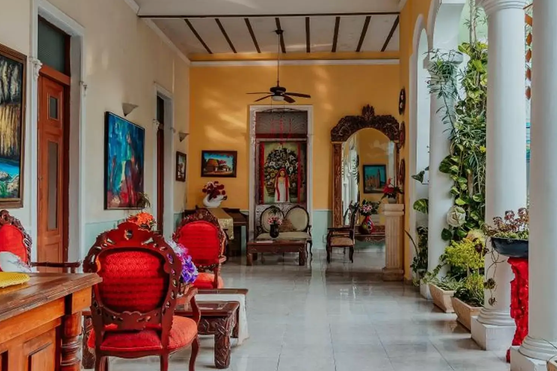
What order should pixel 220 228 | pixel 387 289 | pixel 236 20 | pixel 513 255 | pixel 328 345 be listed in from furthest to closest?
pixel 236 20 → pixel 387 289 → pixel 220 228 → pixel 328 345 → pixel 513 255

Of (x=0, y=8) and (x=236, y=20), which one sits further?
(x=236, y=20)

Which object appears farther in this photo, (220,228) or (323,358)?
(220,228)

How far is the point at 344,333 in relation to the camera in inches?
221

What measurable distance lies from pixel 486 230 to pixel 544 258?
4.89 ft

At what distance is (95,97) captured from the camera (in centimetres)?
773

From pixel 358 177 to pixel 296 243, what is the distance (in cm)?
282

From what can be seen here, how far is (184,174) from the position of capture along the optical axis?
12.5m

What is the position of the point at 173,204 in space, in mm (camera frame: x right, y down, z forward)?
(-1921, 369, 11609)

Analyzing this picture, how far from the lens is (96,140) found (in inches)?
305

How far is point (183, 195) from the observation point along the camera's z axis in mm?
12464

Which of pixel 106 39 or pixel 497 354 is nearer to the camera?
pixel 497 354

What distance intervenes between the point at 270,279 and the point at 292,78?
5.05 metres

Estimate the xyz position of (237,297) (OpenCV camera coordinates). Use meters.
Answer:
(-0.35, 0.96, 5.32)

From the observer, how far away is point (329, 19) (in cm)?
1003

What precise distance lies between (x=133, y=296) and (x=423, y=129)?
17.4 ft

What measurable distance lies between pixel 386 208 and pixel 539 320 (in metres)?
5.73

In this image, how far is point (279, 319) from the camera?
6262 millimetres

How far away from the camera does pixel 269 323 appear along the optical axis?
6.09m

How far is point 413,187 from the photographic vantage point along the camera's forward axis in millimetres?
8281

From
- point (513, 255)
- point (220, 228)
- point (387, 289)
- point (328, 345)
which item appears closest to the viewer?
point (513, 255)

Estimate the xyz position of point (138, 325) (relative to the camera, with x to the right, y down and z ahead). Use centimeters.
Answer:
(-82, 84, 374)

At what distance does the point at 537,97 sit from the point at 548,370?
1.68 m
